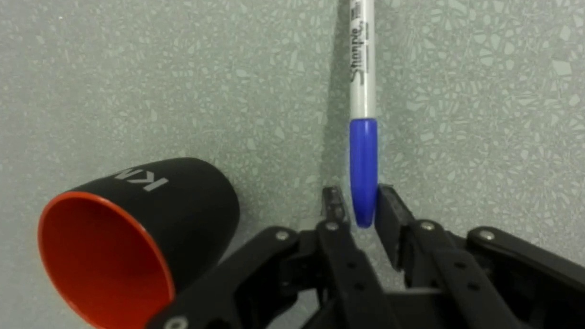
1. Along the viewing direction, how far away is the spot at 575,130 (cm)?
It's 17.1 centimetres away.
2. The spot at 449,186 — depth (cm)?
About 19.9 centimetres.
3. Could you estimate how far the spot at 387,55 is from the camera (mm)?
188 millimetres or so.
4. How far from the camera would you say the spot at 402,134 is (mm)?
It's 199 millimetres away.
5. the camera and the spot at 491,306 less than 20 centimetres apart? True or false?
True.
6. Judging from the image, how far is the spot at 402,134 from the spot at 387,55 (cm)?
Roughly 4.5 centimetres.
